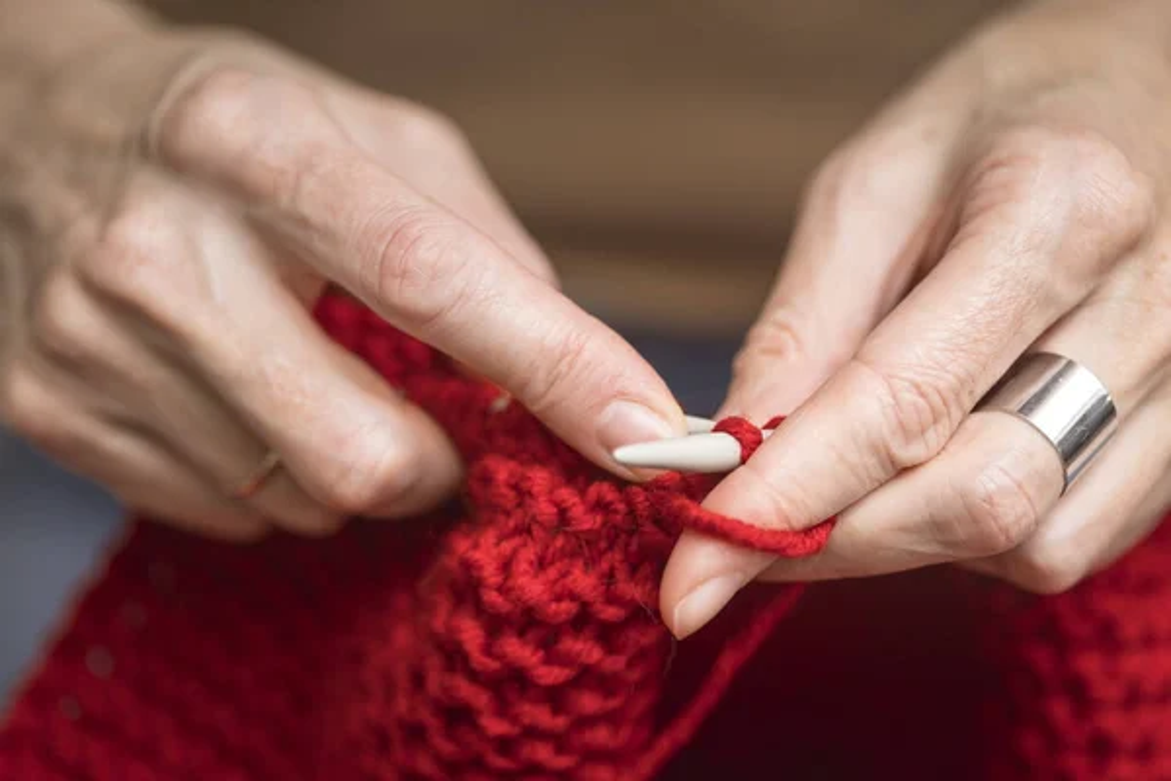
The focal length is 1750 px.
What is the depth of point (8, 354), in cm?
34.4
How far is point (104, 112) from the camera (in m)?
0.33
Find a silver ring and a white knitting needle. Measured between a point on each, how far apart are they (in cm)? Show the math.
Silver ring: pixel (1058, 407), depth: about 26.9 cm
White knitting needle: pixel (686, 452), depth: about 25.3 cm
Gap in the image plane: about 5.8 cm
Depth gap = 26.9 - 25.3 = 1.6 cm
Straight-line distance = sqrt(gap in the image plane^2 + depth gap^2) = sqrt(5.8^2 + 1.6^2) = 6.0 cm
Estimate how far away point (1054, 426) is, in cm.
26.6
